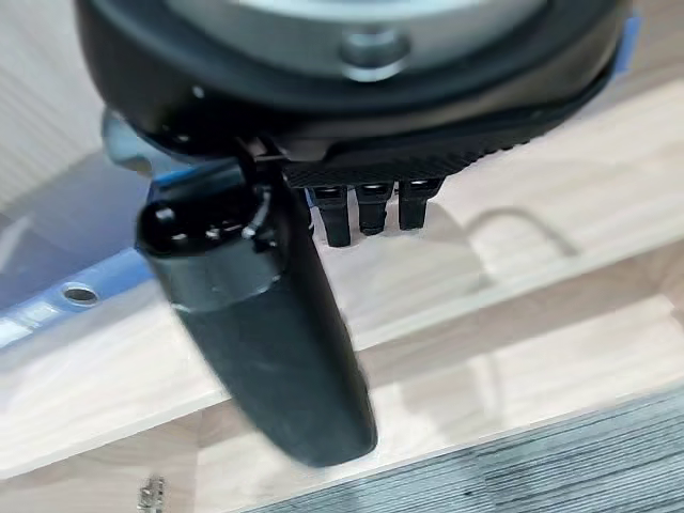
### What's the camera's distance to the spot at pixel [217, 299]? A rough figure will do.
It's about 6 cm away.

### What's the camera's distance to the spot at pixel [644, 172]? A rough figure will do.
It's about 13 cm away.

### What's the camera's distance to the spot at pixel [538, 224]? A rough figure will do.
It's about 13 cm away.

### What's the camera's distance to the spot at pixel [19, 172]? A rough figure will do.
It's about 37 cm away.

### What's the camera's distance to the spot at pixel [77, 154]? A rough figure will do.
It's about 37 cm away.

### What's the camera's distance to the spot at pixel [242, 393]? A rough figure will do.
It's about 8 cm away.

